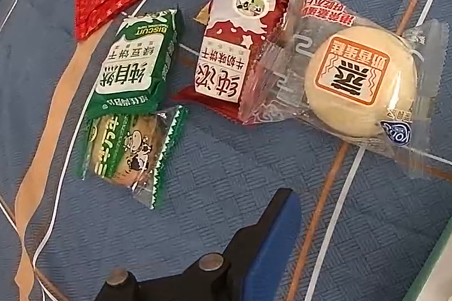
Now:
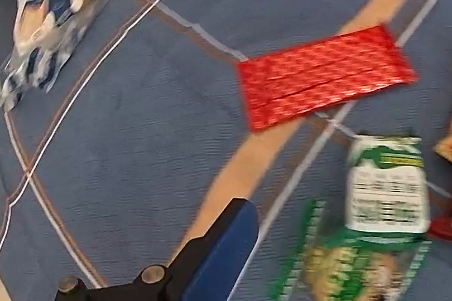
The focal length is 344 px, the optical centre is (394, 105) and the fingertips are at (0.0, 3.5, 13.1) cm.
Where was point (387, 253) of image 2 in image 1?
[139, 118]
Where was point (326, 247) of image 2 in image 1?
[98, 118]
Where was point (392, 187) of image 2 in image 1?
[133, 52]
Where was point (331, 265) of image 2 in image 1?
[103, 134]
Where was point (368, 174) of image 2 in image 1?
[119, 46]
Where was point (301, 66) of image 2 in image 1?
out of view
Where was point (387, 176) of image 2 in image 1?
[132, 45]
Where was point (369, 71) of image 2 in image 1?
out of view
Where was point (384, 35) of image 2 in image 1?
out of view
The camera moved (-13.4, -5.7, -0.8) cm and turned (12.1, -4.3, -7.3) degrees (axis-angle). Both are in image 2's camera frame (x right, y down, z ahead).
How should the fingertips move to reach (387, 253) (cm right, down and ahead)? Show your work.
Match in image 1: (139, 118)
Lens distortion: too large to triangulate
Depth: about 17.6 cm
Right of the camera: about -0.4 cm
Down from the camera: about 8.1 cm
Offset = (right, down, depth) - fingertips = (-0.4, 8.1, 17.6) - (0.0, 3.5, 13.1) = (-0.4, 4.6, 4.5) cm
Between the fingers? no
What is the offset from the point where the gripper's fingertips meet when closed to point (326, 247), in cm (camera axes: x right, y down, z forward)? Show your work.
Match in image 1: (98, 118)
Lens distortion: too large to triangulate
Depth: about 16.8 cm
Right of the camera: about -3.6 cm
Down from the camera: about 7.5 cm
Offset = (right, down, depth) - fingertips = (-3.6, 7.5, 16.8) - (0.0, 3.5, 13.1) = (-3.6, 4.0, 3.7) cm
Between the fingers? no
